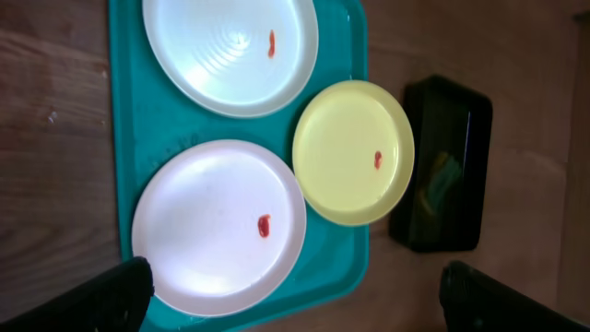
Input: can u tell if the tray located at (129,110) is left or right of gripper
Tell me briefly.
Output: Relative to the end effector, the tray located at (129,110) falls on the left.
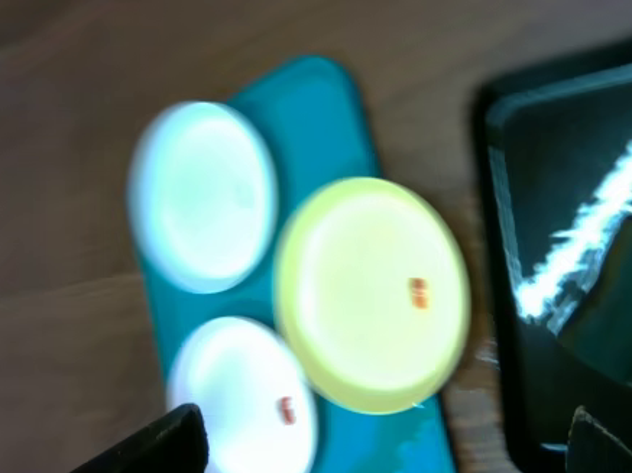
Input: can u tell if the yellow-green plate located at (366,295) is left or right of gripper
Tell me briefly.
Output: Relative to the end effector, the yellow-green plate located at (366,295) falls on the left.
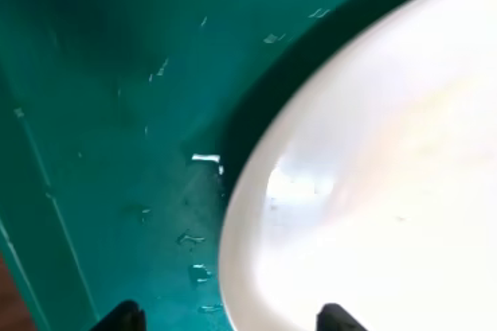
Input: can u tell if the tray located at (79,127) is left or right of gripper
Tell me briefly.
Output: Relative to the end effector, the tray located at (79,127) falls on the left.
